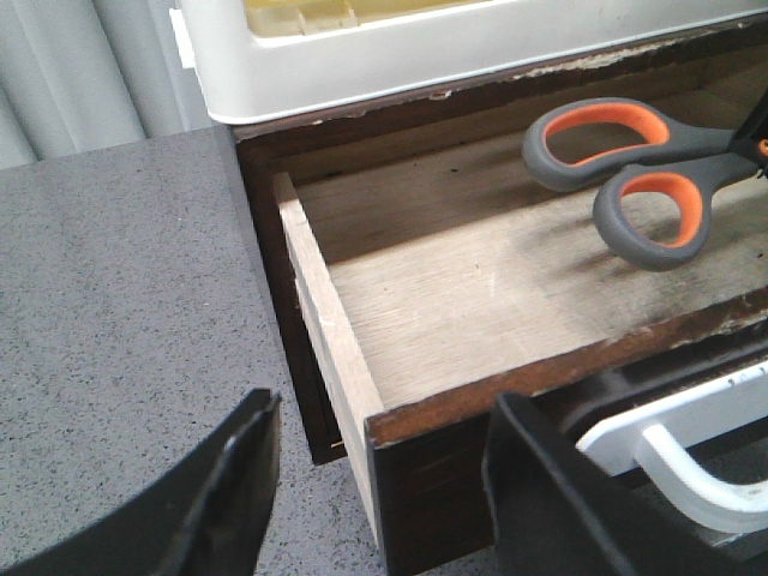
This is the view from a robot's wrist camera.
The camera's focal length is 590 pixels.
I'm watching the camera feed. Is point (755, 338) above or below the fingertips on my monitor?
above
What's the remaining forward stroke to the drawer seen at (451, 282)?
16.5 cm
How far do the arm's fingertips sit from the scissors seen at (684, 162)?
19.0 cm
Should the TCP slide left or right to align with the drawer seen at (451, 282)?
right
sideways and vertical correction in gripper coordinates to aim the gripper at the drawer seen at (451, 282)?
3.5 cm to the right; 3.6 cm down
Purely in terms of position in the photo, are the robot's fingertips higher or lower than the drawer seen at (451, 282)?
lower
